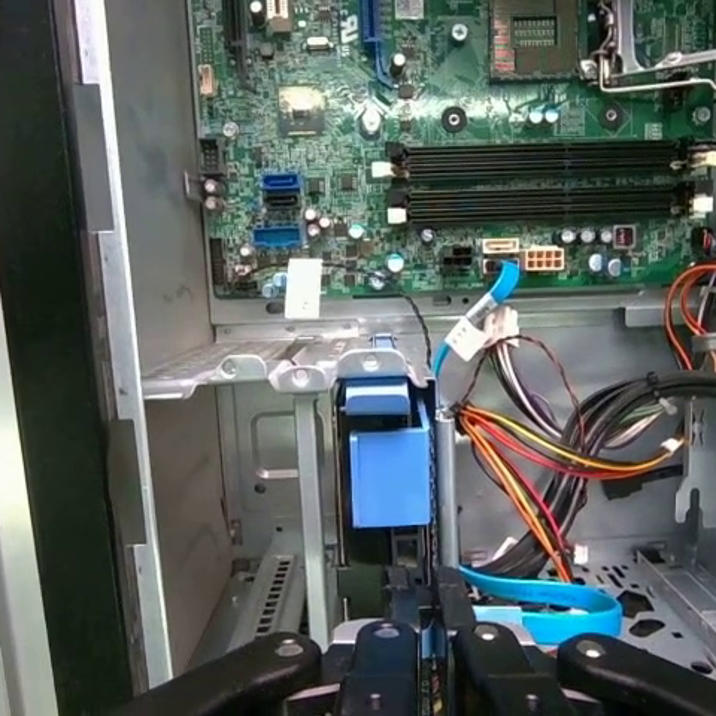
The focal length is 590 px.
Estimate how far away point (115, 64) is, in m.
0.196
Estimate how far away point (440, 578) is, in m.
0.148
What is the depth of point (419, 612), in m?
0.135
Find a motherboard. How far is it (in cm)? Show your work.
Pixel: (412, 145)
Opposite edges: (200, 149), (713, 149)
Span in pixels = 713 - 200 = 513 px
Physical span ≈ 23.4 cm
Depth = focal length * physical span / span in pixels = 590 * 23.4 / 513 = 26.9 cm
